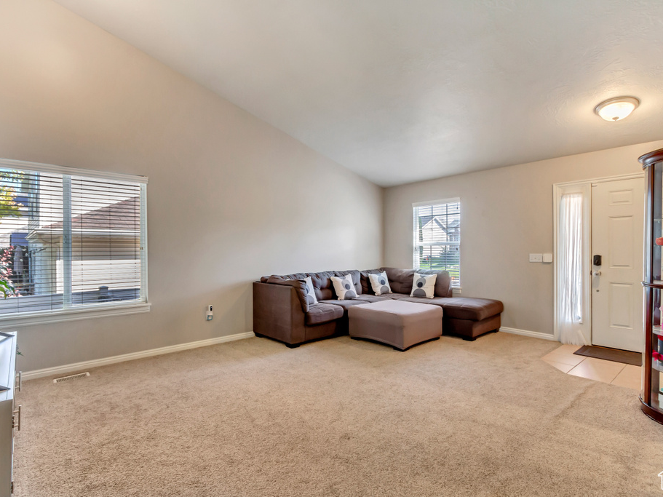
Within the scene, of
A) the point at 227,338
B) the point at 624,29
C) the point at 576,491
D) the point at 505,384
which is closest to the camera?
the point at 576,491

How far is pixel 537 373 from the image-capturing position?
334cm

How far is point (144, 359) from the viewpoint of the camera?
3684 mm

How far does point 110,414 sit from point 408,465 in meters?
2.06

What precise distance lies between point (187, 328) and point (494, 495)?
3.45m

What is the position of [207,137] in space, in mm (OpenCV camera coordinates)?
(-1525, -1367, 4240)

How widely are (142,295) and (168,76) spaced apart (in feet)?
8.21

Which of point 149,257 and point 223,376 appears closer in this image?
point 223,376

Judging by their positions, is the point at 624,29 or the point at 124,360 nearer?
the point at 624,29

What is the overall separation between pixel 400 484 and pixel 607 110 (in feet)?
11.8

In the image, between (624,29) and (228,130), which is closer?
(624,29)

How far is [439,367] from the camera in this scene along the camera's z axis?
347cm

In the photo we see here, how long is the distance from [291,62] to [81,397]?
349 cm

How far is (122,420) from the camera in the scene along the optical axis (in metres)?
2.34

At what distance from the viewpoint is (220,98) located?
171 inches

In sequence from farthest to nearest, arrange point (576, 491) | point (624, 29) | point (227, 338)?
1. point (227, 338)
2. point (624, 29)
3. point (576, 491)

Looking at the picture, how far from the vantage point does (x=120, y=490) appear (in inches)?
65.2

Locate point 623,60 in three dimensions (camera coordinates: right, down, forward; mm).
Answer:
(2220, -1438, 2768)

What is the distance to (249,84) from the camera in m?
3.97

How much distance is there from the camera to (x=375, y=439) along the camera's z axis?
2.14m

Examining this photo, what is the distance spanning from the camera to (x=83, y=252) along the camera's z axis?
135 inches

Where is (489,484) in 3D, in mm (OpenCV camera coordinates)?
(768, 1153, 1746)

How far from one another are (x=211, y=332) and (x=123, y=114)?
8.67ft
